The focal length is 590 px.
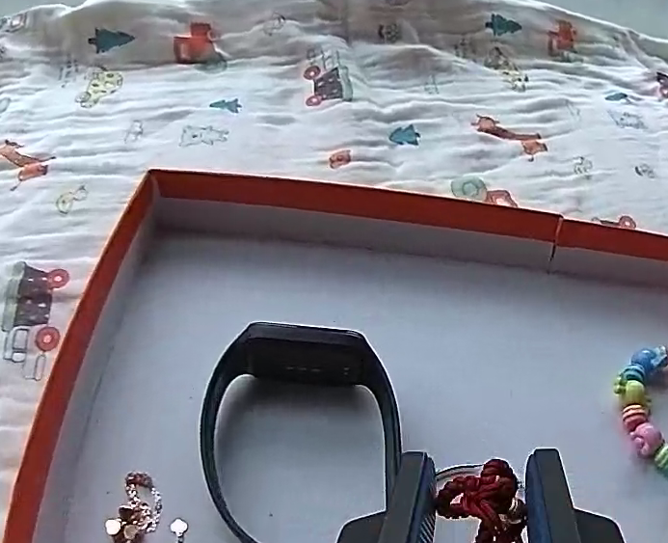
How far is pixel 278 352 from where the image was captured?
202mm

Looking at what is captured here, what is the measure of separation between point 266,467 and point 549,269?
158 mm

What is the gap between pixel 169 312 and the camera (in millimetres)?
235

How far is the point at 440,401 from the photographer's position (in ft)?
0.697

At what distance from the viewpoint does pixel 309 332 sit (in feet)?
0.659

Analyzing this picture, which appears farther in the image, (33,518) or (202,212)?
(202,212)

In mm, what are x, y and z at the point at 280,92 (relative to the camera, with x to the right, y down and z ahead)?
(-36, -108, 351)

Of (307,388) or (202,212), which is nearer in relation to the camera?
(307,388)

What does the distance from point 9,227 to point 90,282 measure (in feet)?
0.313

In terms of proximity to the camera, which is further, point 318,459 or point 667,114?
point 667,114

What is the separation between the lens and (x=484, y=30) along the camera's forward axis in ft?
1.305

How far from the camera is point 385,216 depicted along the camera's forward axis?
0.844 ft

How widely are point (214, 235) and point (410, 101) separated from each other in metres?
0.155

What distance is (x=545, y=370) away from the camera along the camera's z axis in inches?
8.84

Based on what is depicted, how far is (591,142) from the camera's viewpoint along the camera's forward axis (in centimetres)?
35.2

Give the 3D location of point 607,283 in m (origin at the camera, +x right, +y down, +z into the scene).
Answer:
(0.130, 0.005, 0.262)

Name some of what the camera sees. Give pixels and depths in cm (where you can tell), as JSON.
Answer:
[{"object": "red knotted cord", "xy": [483, 506]}, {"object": "orange tray", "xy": [78, 338], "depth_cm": 19.6}, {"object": "black band", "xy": [300, 366]}, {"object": "gold chain", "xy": [141, 516]}]

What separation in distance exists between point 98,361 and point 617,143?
1.088ft
